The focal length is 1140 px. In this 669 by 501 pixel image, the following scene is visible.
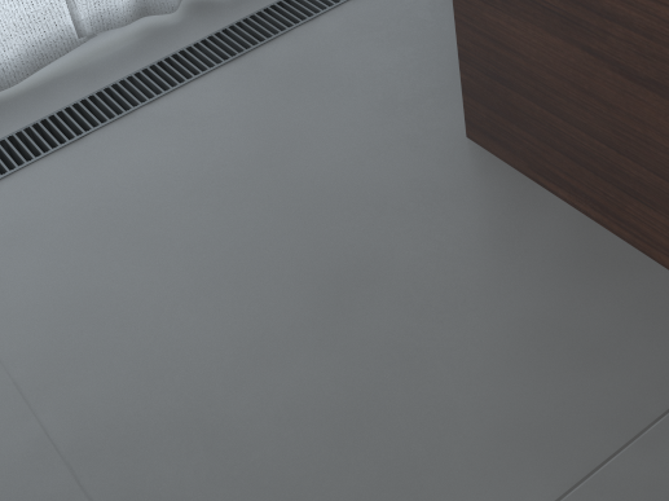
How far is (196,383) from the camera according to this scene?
1587 millimetres

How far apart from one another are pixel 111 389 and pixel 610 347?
669 mm

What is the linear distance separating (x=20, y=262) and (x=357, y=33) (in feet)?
2.51

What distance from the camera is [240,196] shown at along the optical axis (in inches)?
73.0

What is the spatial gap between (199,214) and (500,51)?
1.79ft

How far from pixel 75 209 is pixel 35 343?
288mm

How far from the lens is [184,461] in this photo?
1.50 meters

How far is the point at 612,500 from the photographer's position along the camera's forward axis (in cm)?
137

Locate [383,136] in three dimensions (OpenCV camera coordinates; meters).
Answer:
(0.08, -0.19, 1.91)

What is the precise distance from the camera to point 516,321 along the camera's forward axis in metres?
1.58

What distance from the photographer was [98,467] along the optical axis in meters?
1.51

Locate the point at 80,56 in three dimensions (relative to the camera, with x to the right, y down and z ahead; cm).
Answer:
(-50, -38, 223)

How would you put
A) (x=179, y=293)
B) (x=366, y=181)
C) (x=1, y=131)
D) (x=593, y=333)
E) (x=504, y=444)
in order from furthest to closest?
(x=1, y=131)
(x=366, y=181)
(x=179, y=293)
(x=593, y=333)
(x=504, y=444)

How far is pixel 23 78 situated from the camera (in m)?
2.16

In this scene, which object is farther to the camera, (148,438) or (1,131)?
(1,131)

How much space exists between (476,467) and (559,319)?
257 millimetres

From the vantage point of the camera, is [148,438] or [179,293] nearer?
[148,438]

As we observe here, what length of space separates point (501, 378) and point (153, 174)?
0.72 meters

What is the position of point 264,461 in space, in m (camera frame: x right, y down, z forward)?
(-0.09, 0.26, 1.48)

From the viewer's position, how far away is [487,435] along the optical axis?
146 cm

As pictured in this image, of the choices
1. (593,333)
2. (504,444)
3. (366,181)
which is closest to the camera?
(504,444)

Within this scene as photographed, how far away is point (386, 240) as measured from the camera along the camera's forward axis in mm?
1732
